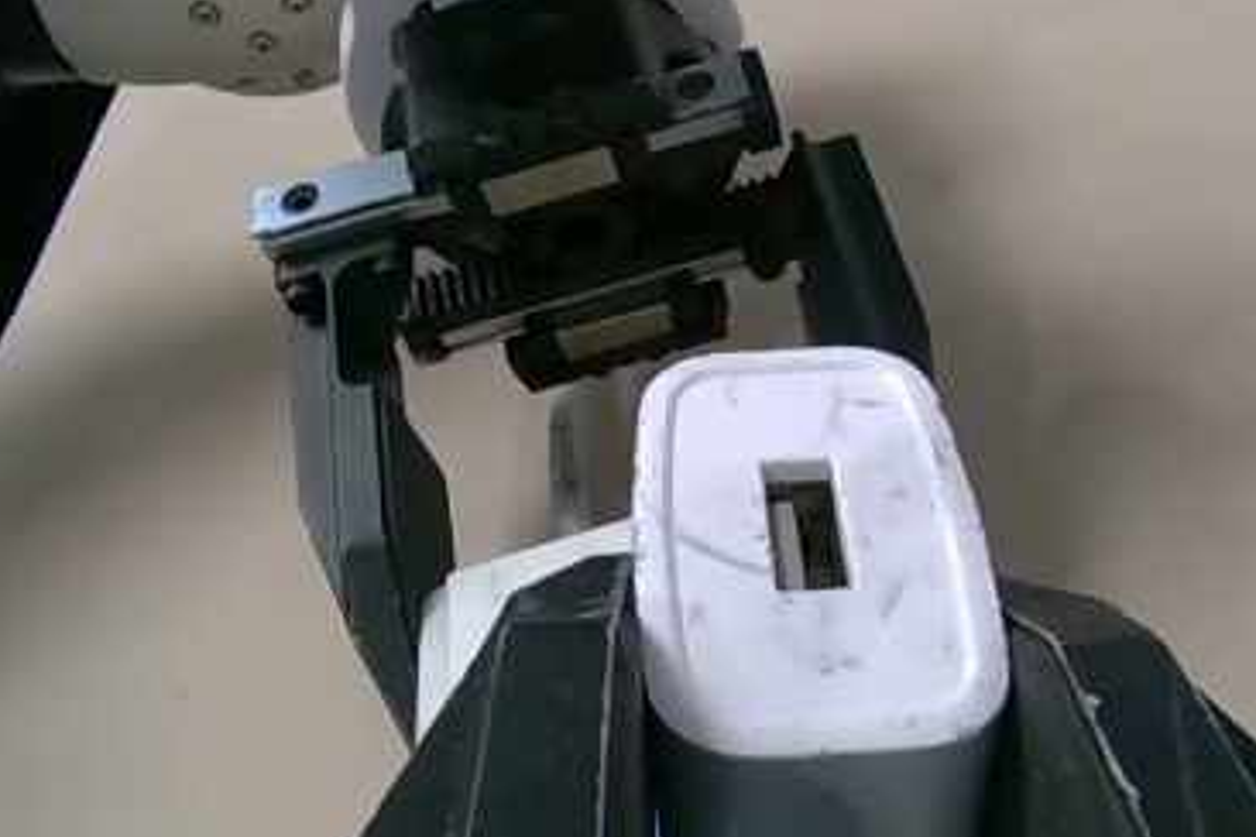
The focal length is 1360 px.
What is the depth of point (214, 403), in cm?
29.0
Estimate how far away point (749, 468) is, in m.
0.094
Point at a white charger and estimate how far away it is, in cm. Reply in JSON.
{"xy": [801, 691], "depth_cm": 8.1}
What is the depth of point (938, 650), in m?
0.082
